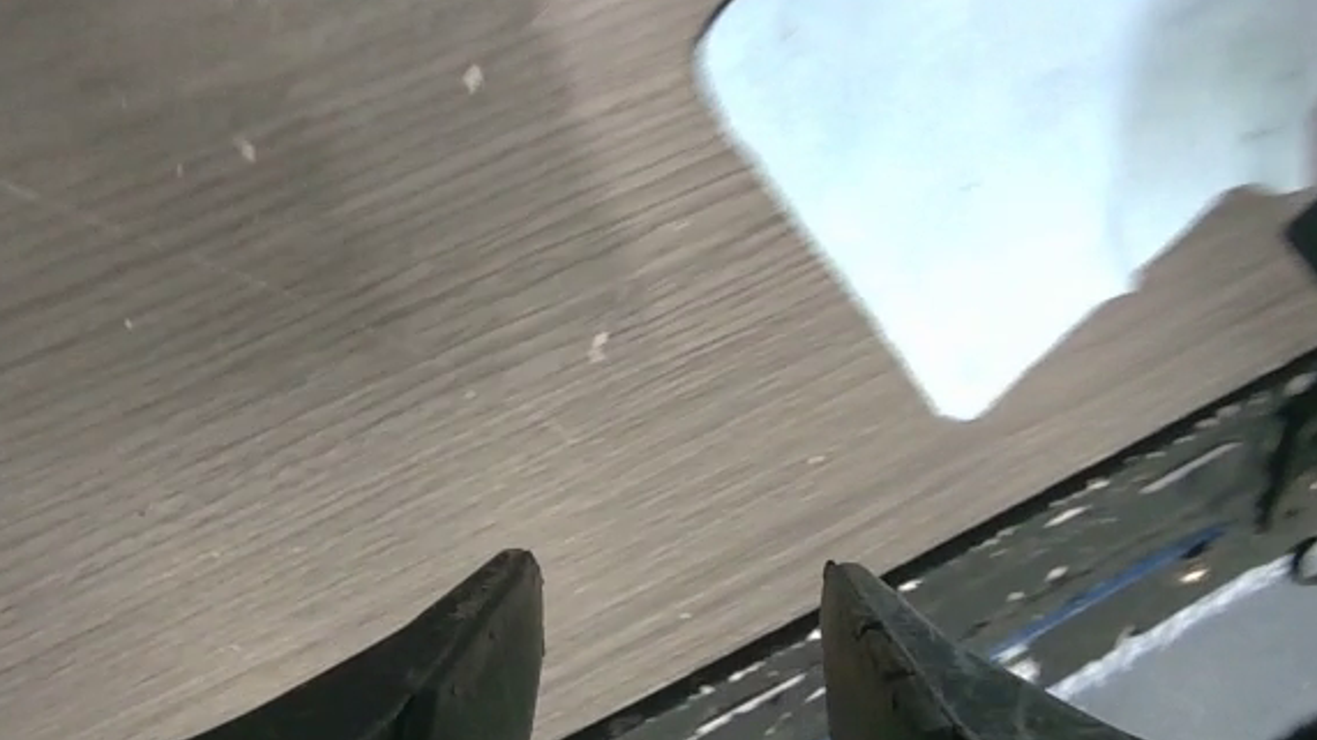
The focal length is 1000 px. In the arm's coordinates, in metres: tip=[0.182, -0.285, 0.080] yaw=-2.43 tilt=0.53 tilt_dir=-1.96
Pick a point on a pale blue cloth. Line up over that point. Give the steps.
Pale blue cloth: pixel (1016, 65)
Going straight down, the gripper lands at: (538, 382)
Offset right in the picture: about 0.102 m
Offset up in the picture: about 0.048 m
Picture right, in the arm's axes = (cos(yaw), sin(yaw)) = (cos(-2.43), sin(-2.43)) = (-0.757, -0.653)
Picture up, in the arm's axes = (-sin(yaw), cos(yaw)) = (0.653, -0.757)
Move = offset right * picture right + offset up * picture up = 0.102 * (-0.757, -0.653) + 0.048 * (0.653, -0.757) = (-0.046, -0.103) m
Goal = tip + move = (0.182, -0.285) + (-0.046, -0.103) = (0.136, -0.388) m
Length of the move = sqrt((-0.046)^2 + (-0.103)^2) = 0.113 m
Lined up already (within 0.02 m)? 0.113 >= 0.02, so no
